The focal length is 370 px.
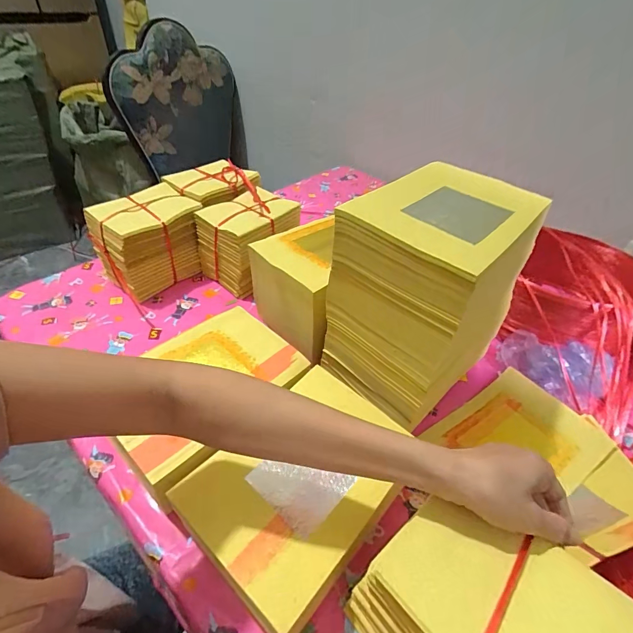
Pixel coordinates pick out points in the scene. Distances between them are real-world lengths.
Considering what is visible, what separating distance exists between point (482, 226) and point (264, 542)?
38.6cm

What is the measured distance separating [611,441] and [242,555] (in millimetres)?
496

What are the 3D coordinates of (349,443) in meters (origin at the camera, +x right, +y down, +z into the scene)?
(0.026, 0.099, 0.289)

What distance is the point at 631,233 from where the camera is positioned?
79.7 cm

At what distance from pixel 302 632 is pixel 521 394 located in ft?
1.396

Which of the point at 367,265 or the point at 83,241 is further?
the point at 83,241

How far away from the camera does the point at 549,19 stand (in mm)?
491

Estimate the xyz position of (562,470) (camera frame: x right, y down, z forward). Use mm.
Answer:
(324, 203, 486)

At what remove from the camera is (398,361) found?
0.431 metres

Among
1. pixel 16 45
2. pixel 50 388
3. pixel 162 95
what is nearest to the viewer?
pixel 50 388

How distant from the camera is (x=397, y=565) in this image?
0.948ft

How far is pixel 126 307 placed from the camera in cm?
67.5

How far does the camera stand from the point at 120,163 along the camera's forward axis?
131.7 centimetres

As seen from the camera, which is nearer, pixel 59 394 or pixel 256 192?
pixel 59 394

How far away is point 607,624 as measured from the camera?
0.249 meters

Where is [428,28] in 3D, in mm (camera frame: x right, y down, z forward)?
(195, -499, 638)

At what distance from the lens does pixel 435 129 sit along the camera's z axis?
1.134 metres

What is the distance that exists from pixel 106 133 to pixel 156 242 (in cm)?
91.0

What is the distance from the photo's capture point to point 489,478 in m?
0.269

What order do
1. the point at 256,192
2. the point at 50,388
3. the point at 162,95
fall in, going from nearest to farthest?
the point at 50,388 < the point at 256,192 < the point at 162,95

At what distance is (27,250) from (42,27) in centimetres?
112.5

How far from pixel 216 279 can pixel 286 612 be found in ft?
1.823

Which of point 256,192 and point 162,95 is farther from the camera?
point 162,95
